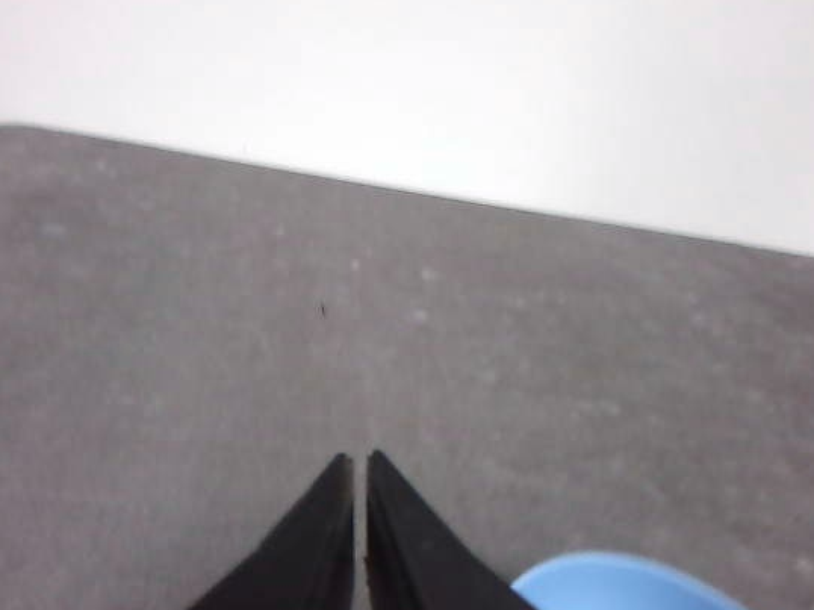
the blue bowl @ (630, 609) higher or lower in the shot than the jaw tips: lower
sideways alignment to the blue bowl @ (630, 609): 11.1 cm right
